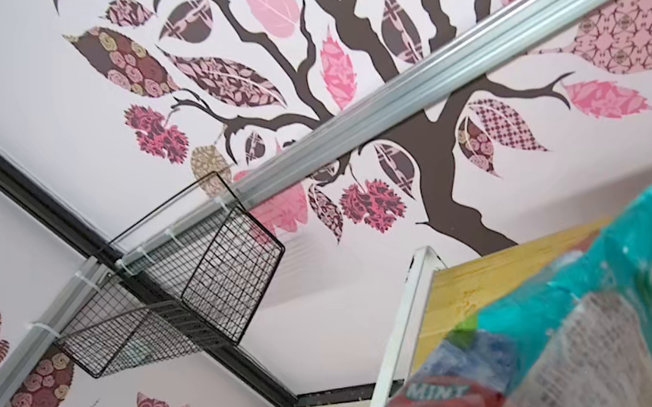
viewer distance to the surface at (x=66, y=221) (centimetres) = 86.9
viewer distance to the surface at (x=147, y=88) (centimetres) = 64.2
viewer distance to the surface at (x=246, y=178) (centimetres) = 63.7
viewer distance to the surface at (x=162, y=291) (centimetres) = 89.9
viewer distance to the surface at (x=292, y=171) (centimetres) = 58.4
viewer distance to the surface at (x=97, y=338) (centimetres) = 83.3
